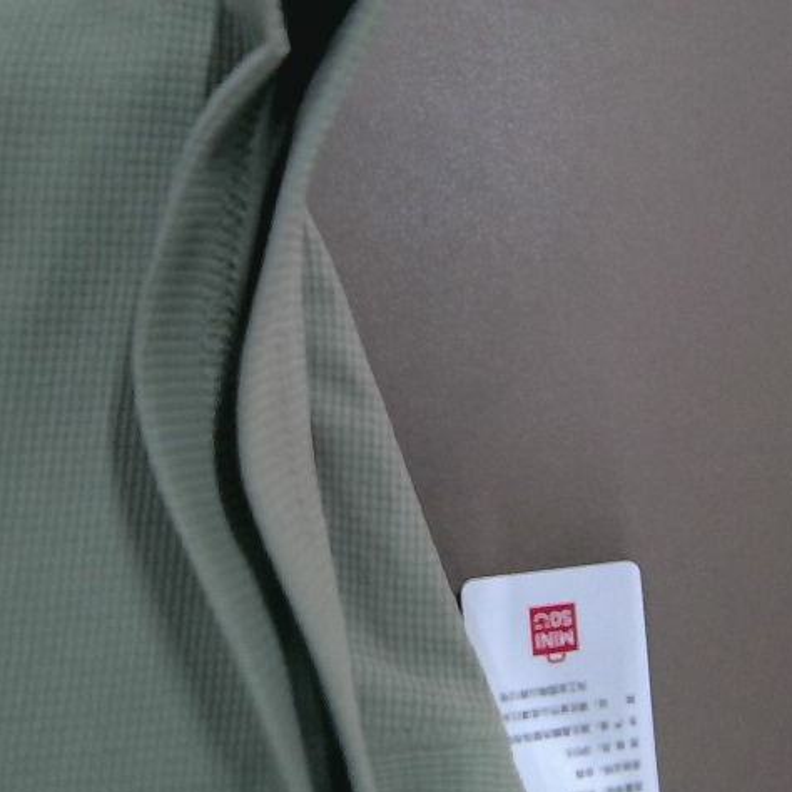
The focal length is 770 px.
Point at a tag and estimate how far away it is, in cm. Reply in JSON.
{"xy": [557, 635], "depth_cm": 16.5}
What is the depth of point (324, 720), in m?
0.15
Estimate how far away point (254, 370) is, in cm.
14.9
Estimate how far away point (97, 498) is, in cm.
14.8
